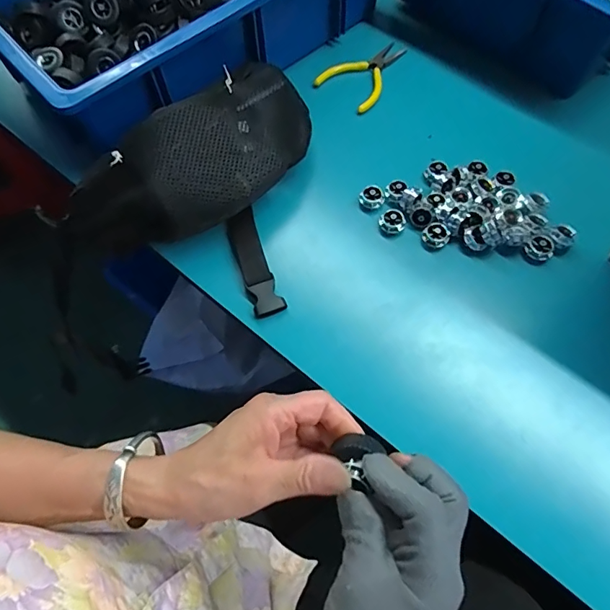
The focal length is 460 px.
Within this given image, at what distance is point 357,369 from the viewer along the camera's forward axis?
15.70 inches

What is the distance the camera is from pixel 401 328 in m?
0.416

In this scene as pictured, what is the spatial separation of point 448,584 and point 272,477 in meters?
0.106

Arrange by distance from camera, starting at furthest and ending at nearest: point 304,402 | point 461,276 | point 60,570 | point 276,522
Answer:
point 276,522 → point 461,276 → point 304,402 → point 60,570

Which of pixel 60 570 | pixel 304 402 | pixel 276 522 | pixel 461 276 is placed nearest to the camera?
pixel 60 570

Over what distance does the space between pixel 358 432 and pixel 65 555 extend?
0.173m

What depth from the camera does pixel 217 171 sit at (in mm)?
422

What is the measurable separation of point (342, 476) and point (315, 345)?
16.3cm

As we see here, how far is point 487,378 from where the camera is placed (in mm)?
396

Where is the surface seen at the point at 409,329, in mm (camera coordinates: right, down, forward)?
(95, 23, 416)

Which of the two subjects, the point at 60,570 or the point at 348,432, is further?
the point at 348,432

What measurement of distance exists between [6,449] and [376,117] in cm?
48.7

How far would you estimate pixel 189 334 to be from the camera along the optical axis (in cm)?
86.3

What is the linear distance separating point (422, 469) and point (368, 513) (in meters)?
0.045

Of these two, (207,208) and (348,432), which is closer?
(348,432)

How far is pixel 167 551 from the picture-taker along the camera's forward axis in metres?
0.335

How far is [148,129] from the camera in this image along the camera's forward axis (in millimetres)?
411

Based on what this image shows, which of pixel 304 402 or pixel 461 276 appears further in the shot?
pixel 461 276

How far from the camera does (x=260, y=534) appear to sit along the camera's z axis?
459 millimetres

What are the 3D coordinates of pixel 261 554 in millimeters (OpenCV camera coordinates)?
(-42, 240, 439)

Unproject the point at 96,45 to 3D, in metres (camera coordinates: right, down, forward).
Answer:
(-0.231, -0.288, 0.506)

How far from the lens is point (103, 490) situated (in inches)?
10.52

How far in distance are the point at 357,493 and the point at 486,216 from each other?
0.990 ft
